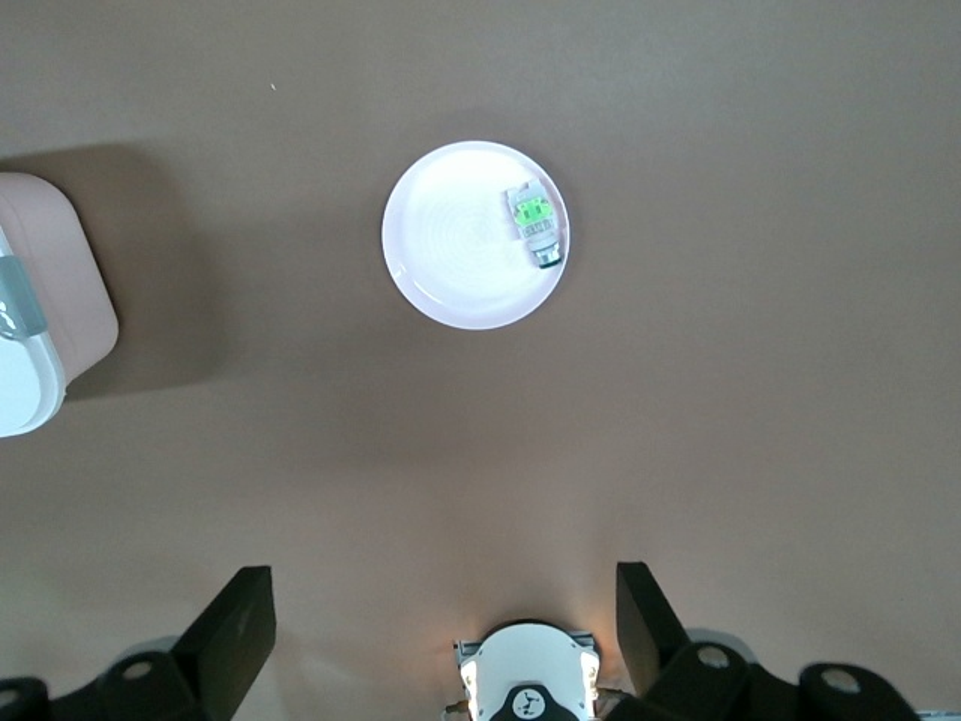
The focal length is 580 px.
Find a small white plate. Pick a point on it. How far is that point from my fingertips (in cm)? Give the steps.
Where the fingertips would meet: at (445, 574), depth ~ 16.4 cm
Small white plate: at (458, 259), depth ~ 59.1 cm
Forward = object depth - fingertip depth = 59.1 - 16.4 = 42.7 cm
Right of the fingertips ~ -1.5 cm
Down from the fingertips ~ -16.5 cm
Total distance = sqrt(forward**2 + right**2 + down**2) = sqrt(42.7**2 + (-1.5)**2 + (-16.5)**2) = 45.8 cm
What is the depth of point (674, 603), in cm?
75.2
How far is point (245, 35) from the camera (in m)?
0.52
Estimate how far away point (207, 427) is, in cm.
67.1
